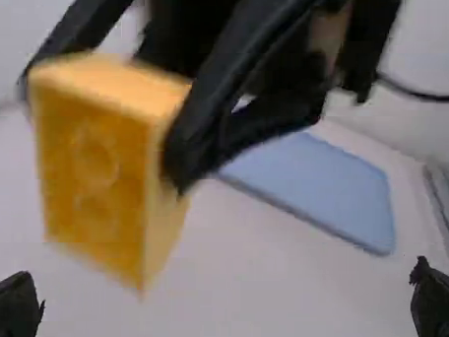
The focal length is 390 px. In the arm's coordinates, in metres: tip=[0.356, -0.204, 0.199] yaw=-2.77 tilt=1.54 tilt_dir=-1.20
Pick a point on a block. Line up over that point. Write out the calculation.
Block: pixel (98, 171)
Spot straight below the gripper: below the picture
Error right in the picture ≈ -0.034 m
Error up in the picture ≈ -0.002 m
Picture right, in the arm's axes = (cos(yaw), sin(yaw)) = (cos(-2.77), sin(-2.77)) = (-0.932, -0.363)
Picture up, in the arm's axes = (-sin(yaw), cos(yaw)) = (0.363, -0.932)
Move = error right · picture right + error up · picture up = -0.034 · (-0.932, -0.363) + (-0.002) · (0.363, -0.932) = (0.031, 0.014) m
Target = tip + move = (0.356, -0.204) + (0.031, 0.014) = (0.387, -0.190) m
Distance to move = √(0.031² + 0.014²) = 0.034 m
Lined up to begin with (within 0.02 m)? 0.034 ≥ 0.02, so no
